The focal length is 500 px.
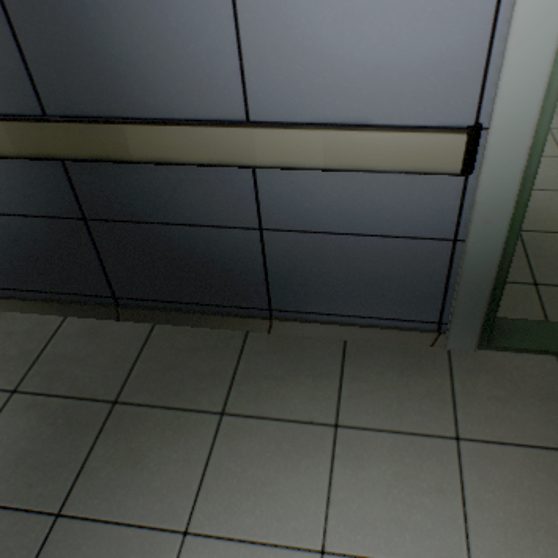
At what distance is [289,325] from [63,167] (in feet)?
4.07

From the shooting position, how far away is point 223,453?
2118mm

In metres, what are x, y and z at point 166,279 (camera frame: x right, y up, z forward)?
(-0.54, 0.00, 2.49)

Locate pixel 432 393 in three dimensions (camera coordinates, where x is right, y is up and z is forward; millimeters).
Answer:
(690, -505, 2245)

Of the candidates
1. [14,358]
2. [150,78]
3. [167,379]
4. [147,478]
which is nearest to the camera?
[150,78]

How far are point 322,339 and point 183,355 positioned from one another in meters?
0.69

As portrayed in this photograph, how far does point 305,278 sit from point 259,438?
0.72 metres

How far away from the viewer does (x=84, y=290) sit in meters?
2.66

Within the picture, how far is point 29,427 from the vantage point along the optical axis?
2.29 m

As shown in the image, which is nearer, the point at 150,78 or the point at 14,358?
the point at 150,78

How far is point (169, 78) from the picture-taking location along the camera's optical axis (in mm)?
1797

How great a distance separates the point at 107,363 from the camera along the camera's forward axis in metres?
2.52

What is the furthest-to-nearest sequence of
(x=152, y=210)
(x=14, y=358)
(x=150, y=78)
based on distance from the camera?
(x=14, y=358) → (x=152, y=210) → (x=150, y=78)

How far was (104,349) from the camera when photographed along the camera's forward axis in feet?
8.52

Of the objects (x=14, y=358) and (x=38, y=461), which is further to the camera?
(x=14, y=358)

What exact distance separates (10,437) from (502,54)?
243cm

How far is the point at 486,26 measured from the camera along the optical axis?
1487 mm

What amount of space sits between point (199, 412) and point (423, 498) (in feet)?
3.25

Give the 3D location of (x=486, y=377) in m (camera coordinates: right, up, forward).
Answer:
(0.95, -0.45, 2.28)

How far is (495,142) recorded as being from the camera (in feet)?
5.56

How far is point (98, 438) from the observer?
7.27 feet

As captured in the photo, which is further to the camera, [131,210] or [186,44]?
[131,210]

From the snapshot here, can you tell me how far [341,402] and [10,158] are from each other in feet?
5.68
